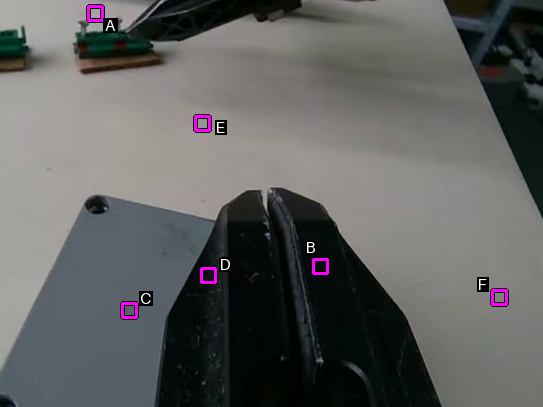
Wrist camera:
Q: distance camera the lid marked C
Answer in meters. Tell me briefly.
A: Roughly 0.140 m from the viewpoint.
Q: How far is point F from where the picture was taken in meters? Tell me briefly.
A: Approximately 0.240 m.
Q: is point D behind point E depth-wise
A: no
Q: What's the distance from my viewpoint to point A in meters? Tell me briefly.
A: Somewhere near 0.326 m.
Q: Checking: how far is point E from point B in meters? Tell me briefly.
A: Roughly 0.215 m in a straight line.
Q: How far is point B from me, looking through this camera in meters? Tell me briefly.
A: Approximately 0.071 m.
